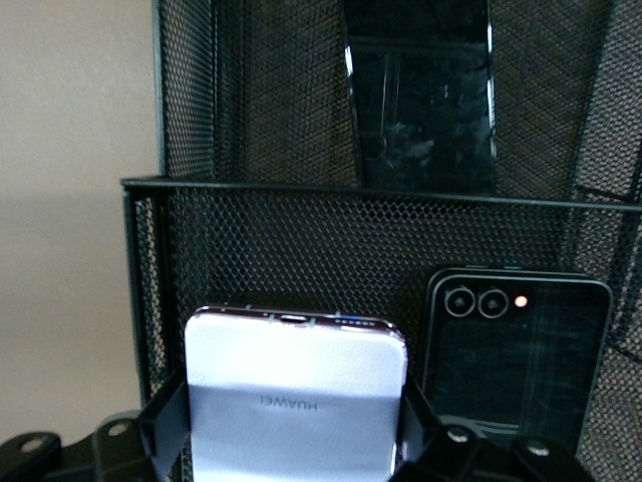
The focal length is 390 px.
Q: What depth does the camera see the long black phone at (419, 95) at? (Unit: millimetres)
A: 188mm
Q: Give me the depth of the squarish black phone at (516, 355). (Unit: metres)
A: 0.16m
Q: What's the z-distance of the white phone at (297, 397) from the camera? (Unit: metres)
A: 0.14m
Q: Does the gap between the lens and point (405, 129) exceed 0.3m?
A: no
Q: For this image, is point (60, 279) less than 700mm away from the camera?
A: yes
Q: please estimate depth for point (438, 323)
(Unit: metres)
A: 0.16m
